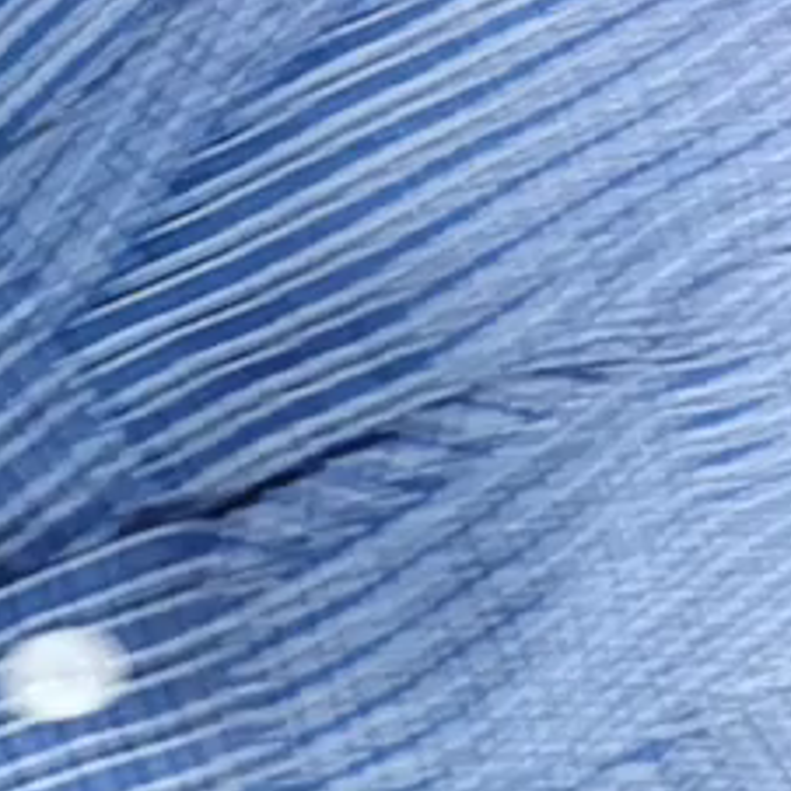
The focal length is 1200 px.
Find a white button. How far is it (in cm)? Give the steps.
Position in the image: (57, 673)
Opposite edges: (57, 628), (69, 718)
Apparent span = √((69 − 57)² + (718 − 628)²) = 91 px
Real span ≈ 1.2 cm
Distance = focal length × real span / apparent span = 1200 × 1.2 / 91 = 15.8 cm
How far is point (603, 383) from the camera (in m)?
0.18
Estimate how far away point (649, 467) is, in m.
0.18
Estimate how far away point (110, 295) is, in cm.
15.5
